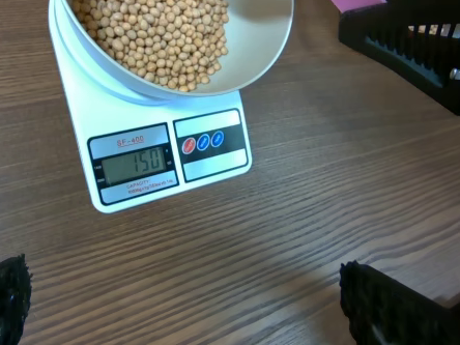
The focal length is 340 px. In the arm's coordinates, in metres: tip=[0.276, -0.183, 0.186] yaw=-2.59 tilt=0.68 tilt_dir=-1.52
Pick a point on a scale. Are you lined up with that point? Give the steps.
Scale: pixel (162, 147)
Spot straight below the gripper: (105, 228)
Error right in the image ≈ 0.042 m
Error up in the image ≈ 0.068 m
Image right, in the arm's axes = (cos(yaw), sin(yaw)) = (cos(-2.59), sin(-2.59)) = (-0.852, -0.524)
Image up, in the arm's axes = (-sin(yaw), cos(yaw)) = (0.524, -0.852)
Move = error right × image right + error up × image up = 0.042 × (-0.852, -0.524) + 0.068 × (0.524, -0.852) = (0.000, -0.080) m
Goal = tip + move = (0.276, -0.183) + (0.000, -0.080) = (0.276, -0.263) m
Distance to move = √(0.000² + (-0.080)²) = 0.080 m
Lined up (within 0.02 m)? 0.080 ≥ 0.02, so no
